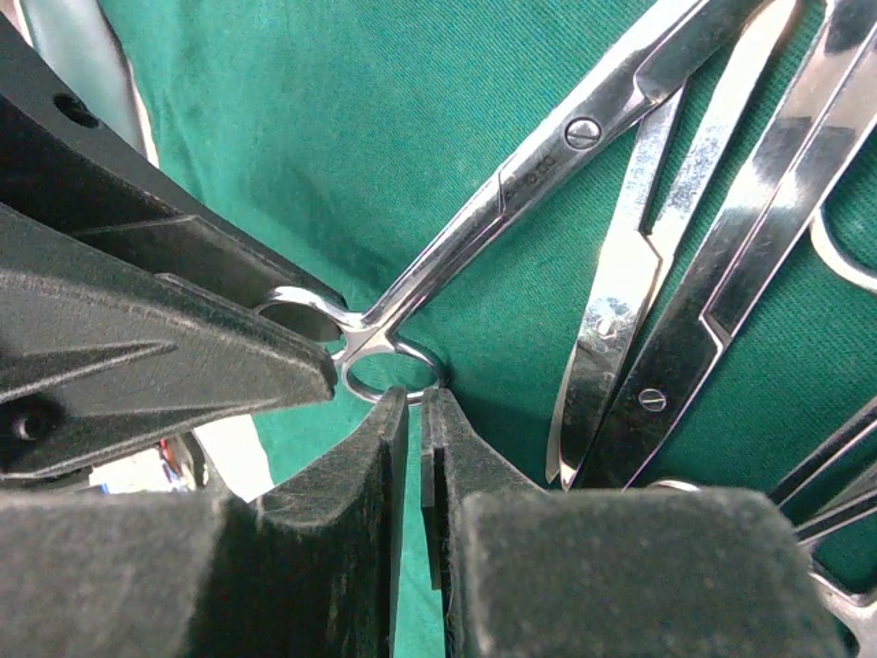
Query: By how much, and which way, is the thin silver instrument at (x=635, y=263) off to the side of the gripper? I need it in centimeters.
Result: Looks like 4.1 centimeters to the right.
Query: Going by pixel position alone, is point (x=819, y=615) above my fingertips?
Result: No.
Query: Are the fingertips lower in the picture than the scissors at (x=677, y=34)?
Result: Yes.
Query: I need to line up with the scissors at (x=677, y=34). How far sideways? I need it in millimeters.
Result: Best guess: 42 millimeters to the right.
